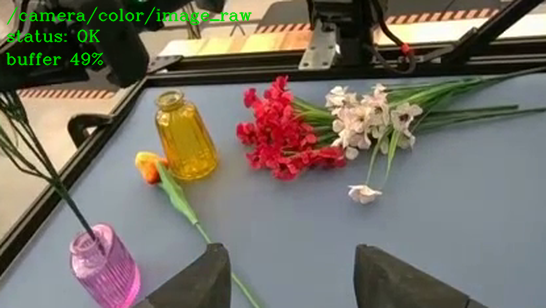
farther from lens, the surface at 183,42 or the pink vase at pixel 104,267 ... the surface at 183,42
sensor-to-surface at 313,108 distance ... 0.577 meters
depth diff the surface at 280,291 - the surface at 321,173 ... -0.115 meters
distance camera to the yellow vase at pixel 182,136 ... 0.519 meters
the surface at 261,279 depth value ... 0.416 meters
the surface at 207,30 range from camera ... 3.149 meters
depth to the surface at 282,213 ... 0.478 meters
